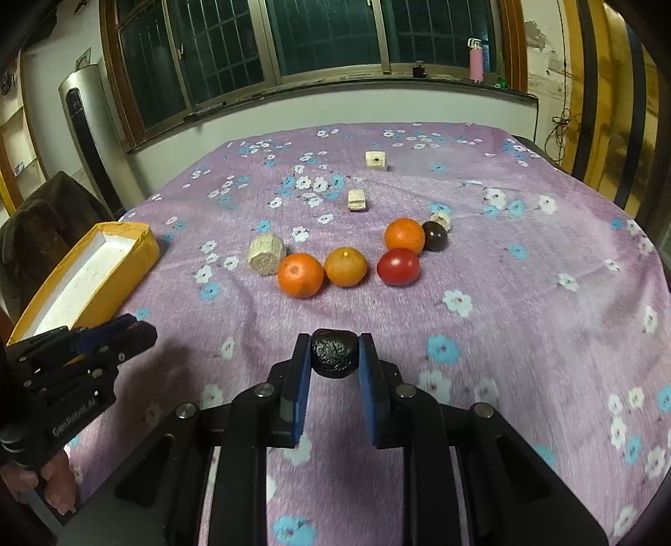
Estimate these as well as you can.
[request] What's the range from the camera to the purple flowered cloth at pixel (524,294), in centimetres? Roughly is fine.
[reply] Approximately 16 centimetres.
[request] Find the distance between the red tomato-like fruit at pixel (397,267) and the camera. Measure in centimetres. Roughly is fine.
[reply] The red tomato-like fruit at pixel (397,267) sits about 18 centimetres away.
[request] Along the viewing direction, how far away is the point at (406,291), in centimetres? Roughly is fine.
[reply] About 18 centimetres.
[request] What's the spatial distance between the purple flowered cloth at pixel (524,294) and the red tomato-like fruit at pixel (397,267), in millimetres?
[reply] About 106 millimetres, straight-line.
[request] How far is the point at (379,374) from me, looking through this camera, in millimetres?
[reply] It's roughly 84 millimetres from the lens.
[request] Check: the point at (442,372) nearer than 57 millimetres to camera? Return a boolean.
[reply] false
